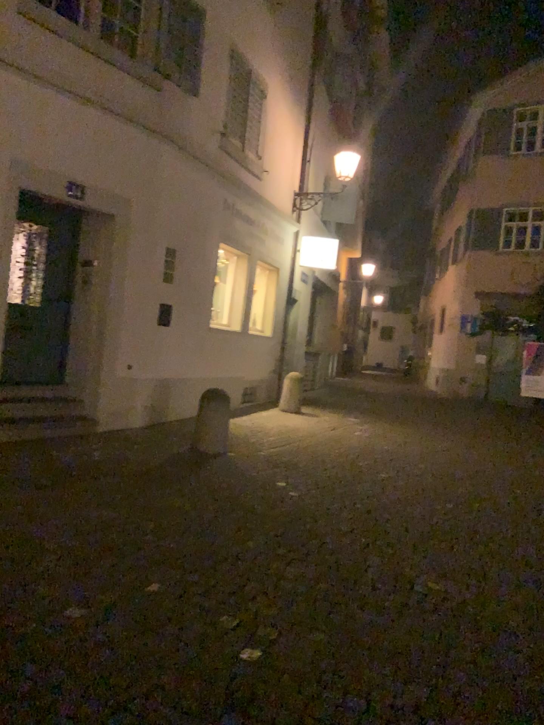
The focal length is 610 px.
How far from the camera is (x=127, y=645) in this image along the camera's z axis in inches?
105

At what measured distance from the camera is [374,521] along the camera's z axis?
4.94 m

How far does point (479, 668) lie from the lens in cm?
292

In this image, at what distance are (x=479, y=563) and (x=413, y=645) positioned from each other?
1467 mm

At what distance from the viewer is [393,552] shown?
4.33 m

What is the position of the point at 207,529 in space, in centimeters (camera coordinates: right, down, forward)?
(-45, 122, 422)

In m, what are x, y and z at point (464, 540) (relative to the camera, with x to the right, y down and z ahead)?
(1.51, 1.46, 4.74)

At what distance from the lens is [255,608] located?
3195 millimetres

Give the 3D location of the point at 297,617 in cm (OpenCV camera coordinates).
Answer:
(14, 137, 317)

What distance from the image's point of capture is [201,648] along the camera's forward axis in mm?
2752

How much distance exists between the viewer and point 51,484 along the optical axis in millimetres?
4660

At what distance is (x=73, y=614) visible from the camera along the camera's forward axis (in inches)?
112

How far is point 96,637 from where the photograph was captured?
271 centimetres

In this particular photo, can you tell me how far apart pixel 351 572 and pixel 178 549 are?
43.6 inches
